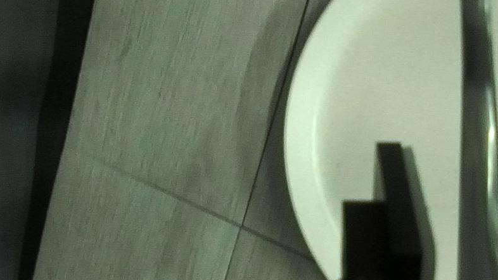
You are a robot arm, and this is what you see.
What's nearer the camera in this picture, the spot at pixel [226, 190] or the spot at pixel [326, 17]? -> spot at pixel [326, 17]
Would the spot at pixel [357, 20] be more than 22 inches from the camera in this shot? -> No.
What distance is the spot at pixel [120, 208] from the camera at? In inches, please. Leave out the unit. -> 20
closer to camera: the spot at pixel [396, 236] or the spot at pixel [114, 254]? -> spot at pixel [396, 236]
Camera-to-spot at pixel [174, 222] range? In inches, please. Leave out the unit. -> 19
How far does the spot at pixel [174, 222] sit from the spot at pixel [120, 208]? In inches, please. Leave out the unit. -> 2
